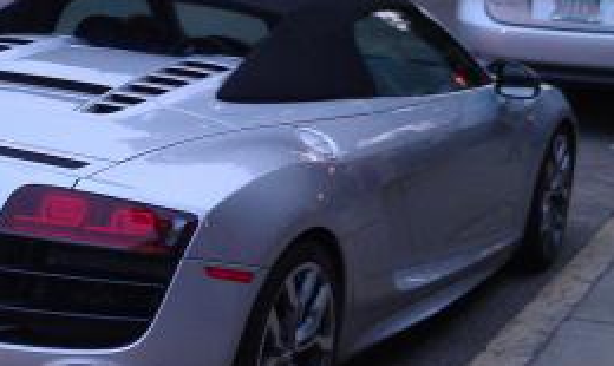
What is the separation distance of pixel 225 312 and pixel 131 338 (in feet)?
0.95

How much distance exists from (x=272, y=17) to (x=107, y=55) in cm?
65

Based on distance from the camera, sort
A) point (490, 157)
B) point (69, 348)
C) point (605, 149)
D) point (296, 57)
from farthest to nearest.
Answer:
point (605, 149) > point (490, 157) > point (296, 57) > point (69, 348)

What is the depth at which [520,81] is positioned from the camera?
6.44m

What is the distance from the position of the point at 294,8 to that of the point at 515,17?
5520 millimetres

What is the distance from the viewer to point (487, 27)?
10.7 m

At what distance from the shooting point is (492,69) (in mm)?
6564

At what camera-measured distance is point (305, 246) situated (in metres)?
4.52

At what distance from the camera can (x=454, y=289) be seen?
19.6 ft

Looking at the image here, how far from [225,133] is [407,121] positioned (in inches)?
42.8

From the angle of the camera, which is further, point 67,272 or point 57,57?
point 57,57

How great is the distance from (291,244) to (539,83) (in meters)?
2.47

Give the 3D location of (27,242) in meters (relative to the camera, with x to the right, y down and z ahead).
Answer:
(-0.76, 0.16, 4.00)

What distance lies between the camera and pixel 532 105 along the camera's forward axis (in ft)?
22.2

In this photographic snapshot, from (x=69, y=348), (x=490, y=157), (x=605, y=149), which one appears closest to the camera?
(x=69, y=348)

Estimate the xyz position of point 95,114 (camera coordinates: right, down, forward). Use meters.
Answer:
(-0.65, -0.21, 4.55)

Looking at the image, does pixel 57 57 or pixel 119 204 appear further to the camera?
pixel 57 57

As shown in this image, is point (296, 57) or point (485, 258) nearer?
point (296, 57)

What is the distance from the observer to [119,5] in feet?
19.6

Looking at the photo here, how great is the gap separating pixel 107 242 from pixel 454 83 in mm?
2502

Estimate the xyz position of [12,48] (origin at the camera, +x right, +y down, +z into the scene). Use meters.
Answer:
(-1.11, -0.51, 5.54)

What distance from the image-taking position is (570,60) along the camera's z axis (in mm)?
10418

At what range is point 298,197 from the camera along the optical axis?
4.45 m
